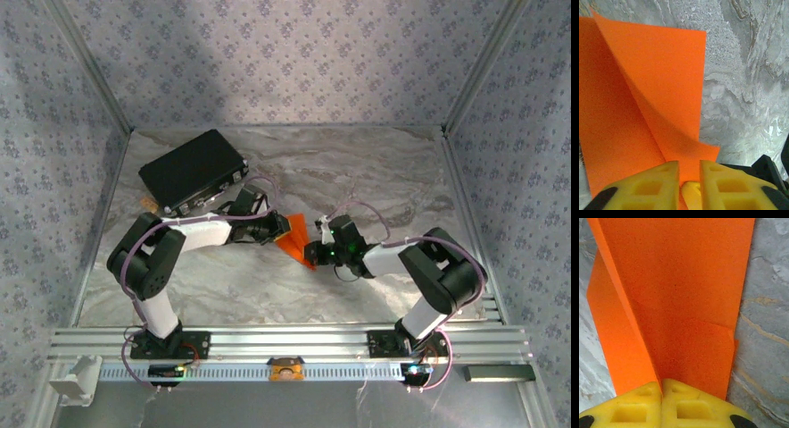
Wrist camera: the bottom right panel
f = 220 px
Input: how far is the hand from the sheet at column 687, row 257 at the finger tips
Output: 59 mm
